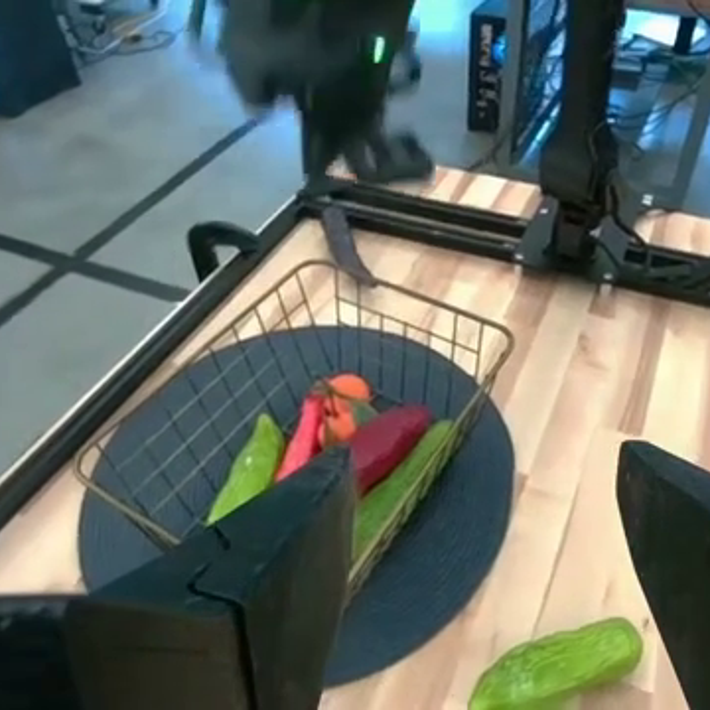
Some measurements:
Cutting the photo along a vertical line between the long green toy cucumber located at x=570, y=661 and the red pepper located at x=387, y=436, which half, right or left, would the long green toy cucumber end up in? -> right
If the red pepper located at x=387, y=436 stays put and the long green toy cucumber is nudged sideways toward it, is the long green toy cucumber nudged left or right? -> left
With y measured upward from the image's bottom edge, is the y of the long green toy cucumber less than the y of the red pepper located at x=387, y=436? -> yes
